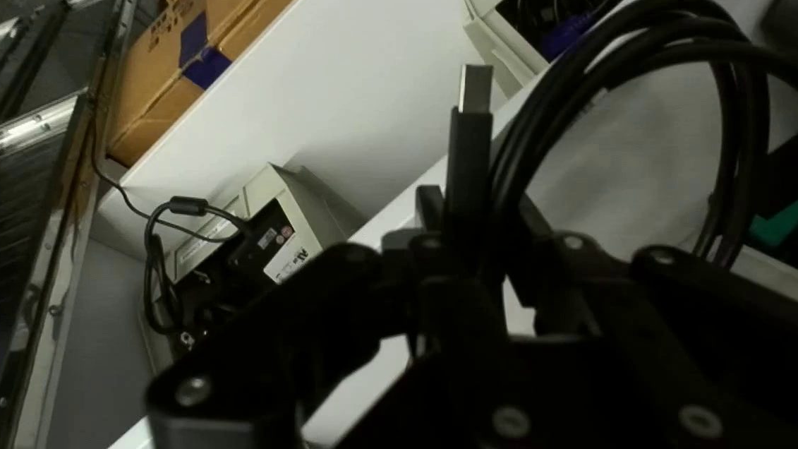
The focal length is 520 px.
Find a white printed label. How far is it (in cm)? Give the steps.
Position in the image: (293, 255)
Endpoints: (272, 279), (301, 244)
Span in pixels = sqrt((301 - 272)**2 + (279 - 244)**2) = 45 px
Actual span ~ 4.4 cm
Distance = focal length * actual span / span in pixels = 520 * 4.4 / 45 = 50.8 cm
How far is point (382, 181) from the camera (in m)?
0.667
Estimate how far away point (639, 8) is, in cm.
14.9
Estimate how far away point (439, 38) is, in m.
0.583
